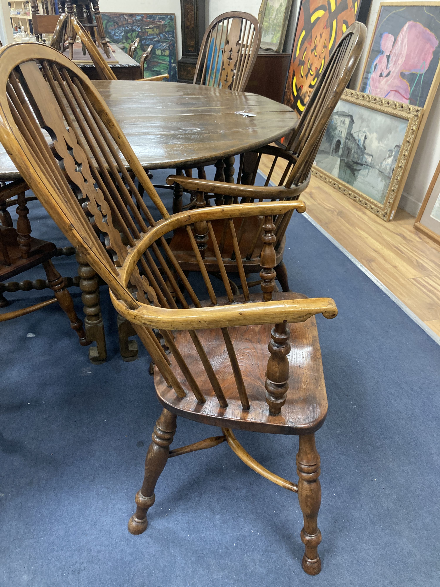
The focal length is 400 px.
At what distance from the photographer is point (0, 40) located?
471 centimetres

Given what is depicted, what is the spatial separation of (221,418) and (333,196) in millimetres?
2553

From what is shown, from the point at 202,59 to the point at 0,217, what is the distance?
1.52 metres

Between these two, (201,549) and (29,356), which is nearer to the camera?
(201,549)

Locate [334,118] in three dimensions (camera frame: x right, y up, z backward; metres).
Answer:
(0.87, 1.33, -3.05)

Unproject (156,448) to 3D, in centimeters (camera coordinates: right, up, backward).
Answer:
(-15, -37, -97)

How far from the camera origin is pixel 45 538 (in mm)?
1045

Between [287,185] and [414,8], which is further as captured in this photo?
[414,8]

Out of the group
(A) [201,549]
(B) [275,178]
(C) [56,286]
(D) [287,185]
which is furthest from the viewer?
(B) [275,178]

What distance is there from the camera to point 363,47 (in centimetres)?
112

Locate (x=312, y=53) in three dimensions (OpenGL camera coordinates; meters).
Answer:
(0.74, 1.94, -3.25)

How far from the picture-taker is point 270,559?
102cm

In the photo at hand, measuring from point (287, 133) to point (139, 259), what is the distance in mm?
921

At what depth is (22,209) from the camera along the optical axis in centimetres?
131

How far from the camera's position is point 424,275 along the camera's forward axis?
7.09 feet

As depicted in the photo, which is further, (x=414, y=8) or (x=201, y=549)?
(x=414, y=8)

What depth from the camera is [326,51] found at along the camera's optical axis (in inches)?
120

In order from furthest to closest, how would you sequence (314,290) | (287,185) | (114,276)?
(314,290) > (287,185) > (114,276)

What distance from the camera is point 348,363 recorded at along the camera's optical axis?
159 cm

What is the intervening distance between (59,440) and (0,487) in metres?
0.20

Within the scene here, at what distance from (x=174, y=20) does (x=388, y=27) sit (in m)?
3.87

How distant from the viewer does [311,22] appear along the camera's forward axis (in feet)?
10.6

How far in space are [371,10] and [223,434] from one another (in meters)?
2.96
